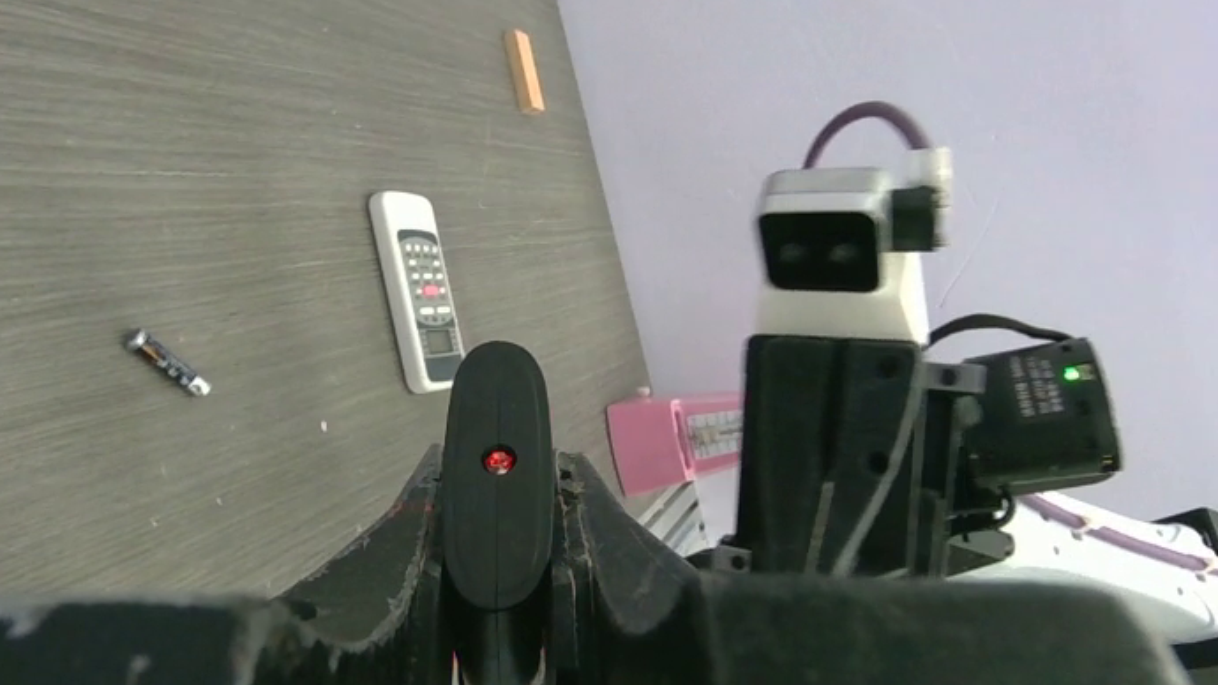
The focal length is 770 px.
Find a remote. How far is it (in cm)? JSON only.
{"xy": [419, 290], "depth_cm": 49.9}
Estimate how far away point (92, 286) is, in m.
0.325
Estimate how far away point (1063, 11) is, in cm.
68.1
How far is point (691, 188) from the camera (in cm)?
85.5
